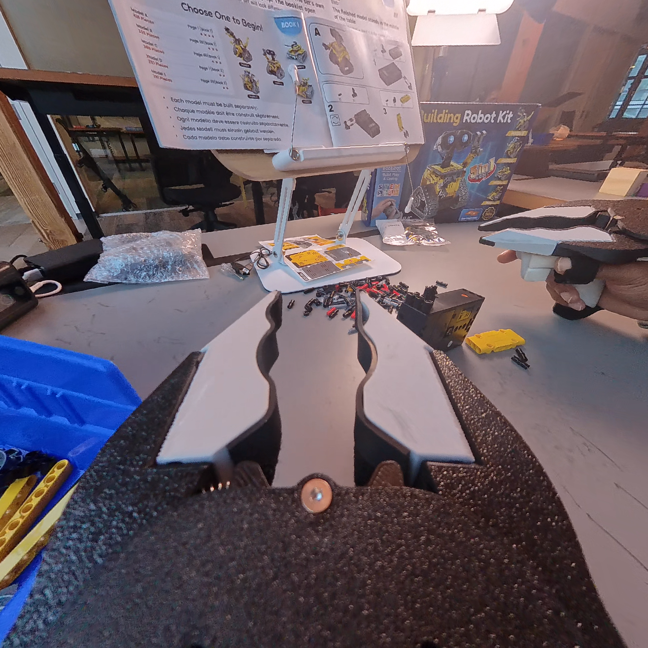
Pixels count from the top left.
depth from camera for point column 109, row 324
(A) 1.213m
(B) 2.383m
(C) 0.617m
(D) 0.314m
(D) 0.314m

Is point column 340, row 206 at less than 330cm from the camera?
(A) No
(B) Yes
(B) Yes

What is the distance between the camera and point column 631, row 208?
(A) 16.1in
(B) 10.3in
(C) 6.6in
(B) 10.3in

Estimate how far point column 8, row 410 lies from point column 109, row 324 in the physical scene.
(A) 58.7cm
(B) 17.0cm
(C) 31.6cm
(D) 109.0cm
(B) 17.0cm

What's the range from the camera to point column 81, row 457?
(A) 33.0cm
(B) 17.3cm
(B) 17.3cm

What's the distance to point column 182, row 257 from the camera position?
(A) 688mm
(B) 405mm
(B) 405mm

